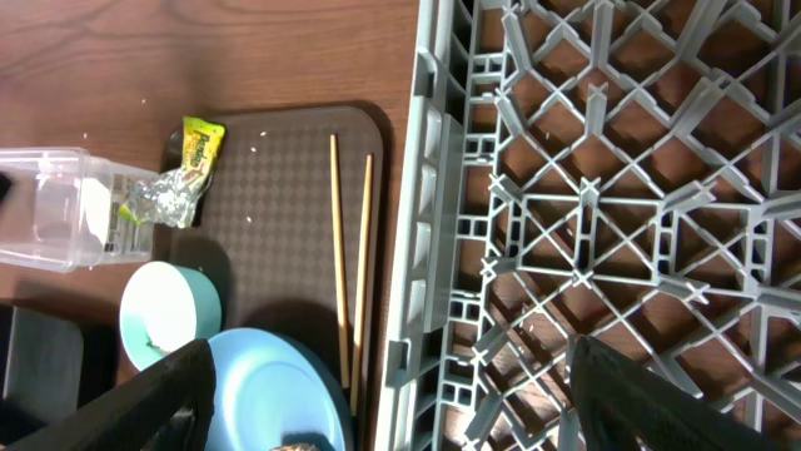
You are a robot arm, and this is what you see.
Which of the chopstick seen at <368, 169> or the light blue cup seen at <163, 282> does not have the other one to its right, from the camera's view?
The chopstick.
In image coordinates where x increases rightward, what sign, positive or negative, does the horizontal displacement from the light blue cup seen at <163, 282> to the chopstick seen at <368, 169> have?
Positive.
If the items were numbered upward starting from the bottom of the picture, which of the light blue cup seen at <163, 282> or the chopstick seen at <368, 169> gets the smaller number?
The light blue cup.
